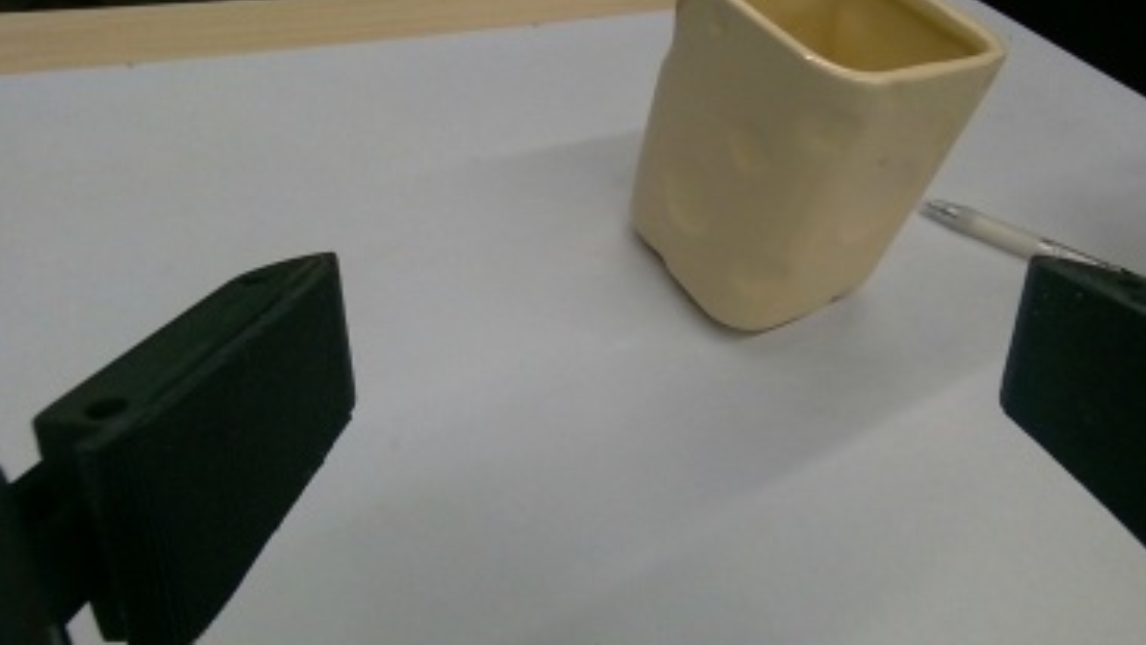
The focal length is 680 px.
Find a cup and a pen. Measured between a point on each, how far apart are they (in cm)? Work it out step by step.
Cup: at (826, 70), depth ≈ 17.5 cm
Pen: at (960, 216), depth ≈ 32.3 cm
Offset in the image plane ≈ 11.0 cm
Depth offset = 32.3 − 17.5 = 14.8 cm
Straight-line distance = √(offset in the image plane² + depth offset²) = √(11.0² + 14.8²) = 18.4 cm
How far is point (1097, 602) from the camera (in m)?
0.201
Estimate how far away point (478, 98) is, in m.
0.330
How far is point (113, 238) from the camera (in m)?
0.233
